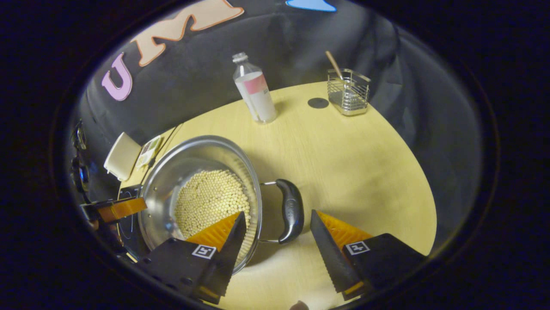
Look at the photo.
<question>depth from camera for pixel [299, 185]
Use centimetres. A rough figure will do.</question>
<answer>22 centimetres</answer>
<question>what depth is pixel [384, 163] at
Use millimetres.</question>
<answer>195 millimetres</answer>
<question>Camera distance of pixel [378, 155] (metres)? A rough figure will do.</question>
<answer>0.21 metres</answer>
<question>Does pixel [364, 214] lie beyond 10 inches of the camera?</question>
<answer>no</answer>
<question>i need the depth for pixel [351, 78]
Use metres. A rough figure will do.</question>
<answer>0.25 metres</answer>
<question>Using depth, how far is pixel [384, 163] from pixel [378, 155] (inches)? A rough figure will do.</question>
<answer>1 inch</answer>
